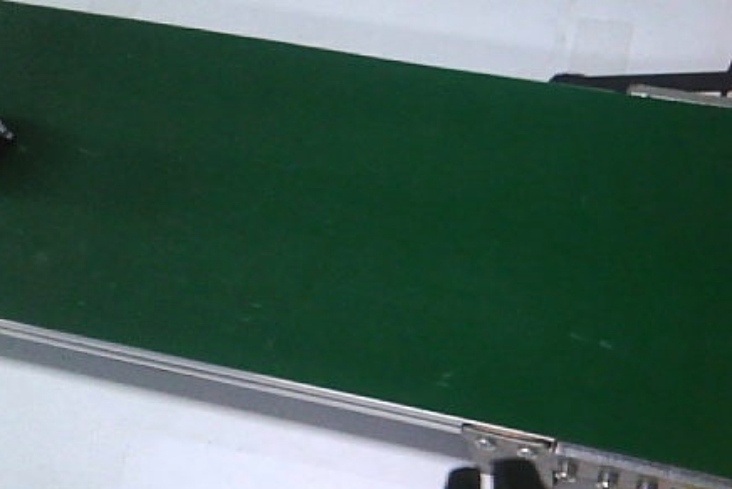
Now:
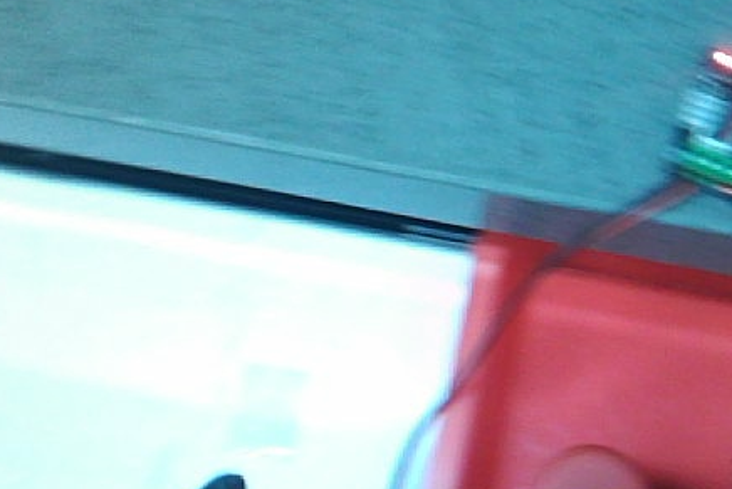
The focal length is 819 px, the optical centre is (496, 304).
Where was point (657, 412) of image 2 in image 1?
out of view
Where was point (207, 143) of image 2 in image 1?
out of view
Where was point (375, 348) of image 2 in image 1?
[679, 1]
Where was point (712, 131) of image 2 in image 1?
out of view
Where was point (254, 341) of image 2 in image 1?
[578, 0]
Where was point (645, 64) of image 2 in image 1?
out of view
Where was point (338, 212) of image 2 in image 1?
out of view
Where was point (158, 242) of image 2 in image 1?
out of view
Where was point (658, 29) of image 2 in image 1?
out of view
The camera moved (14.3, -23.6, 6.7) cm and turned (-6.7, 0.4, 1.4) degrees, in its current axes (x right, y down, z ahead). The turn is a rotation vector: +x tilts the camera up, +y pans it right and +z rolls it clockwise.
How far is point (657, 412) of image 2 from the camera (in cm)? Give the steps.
In image 1: out of view, so can't triangulate
Estimated depth ≈ 33.3 cm
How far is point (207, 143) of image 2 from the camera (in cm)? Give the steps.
In image 1: out of view, so can't triangulate
Estimated depth ≈ 28.7 cm
